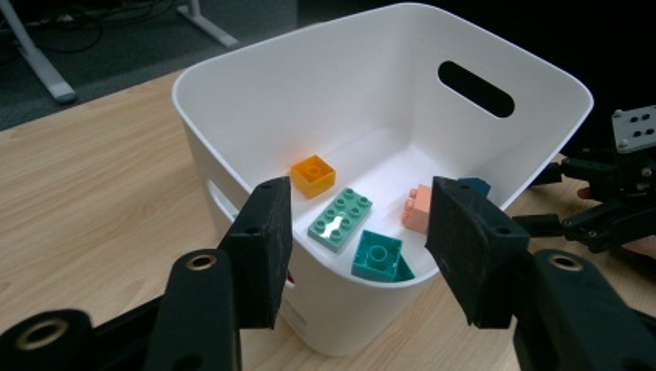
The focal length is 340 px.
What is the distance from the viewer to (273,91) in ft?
0.851

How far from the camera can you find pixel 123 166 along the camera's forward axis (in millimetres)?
330

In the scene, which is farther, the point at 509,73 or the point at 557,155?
the point at 557,155

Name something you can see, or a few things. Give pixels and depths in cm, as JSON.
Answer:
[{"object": "green brick", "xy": [341, 218], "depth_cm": 30.3}, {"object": "orange brick", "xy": [311, 175], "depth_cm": 31.9}, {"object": "teal brick", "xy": [378, 255], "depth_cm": 26.7}, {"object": "salmon brick", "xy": [418, 207], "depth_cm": 29.7}]

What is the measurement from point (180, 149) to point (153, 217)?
0.086 meters

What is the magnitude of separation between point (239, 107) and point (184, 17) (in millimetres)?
1873

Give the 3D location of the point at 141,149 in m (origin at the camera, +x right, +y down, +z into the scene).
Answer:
(-0.194, -0.038, 0.347)

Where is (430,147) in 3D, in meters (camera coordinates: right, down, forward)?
(0.116, -0.044, 0.379)

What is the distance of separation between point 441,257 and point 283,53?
20.1 centimetres

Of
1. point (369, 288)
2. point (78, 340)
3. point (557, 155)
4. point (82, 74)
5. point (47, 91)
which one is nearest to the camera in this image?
point (78, 340)

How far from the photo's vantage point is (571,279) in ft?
0.200

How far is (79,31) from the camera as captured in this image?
5.127 feet

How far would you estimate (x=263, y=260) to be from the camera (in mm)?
73

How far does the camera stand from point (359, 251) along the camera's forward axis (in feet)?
0.884

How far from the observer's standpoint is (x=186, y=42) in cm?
161.8

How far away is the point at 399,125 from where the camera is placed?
0.391 metres

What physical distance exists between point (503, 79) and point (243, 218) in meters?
0.294

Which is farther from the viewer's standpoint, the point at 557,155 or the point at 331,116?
the point at 557,155
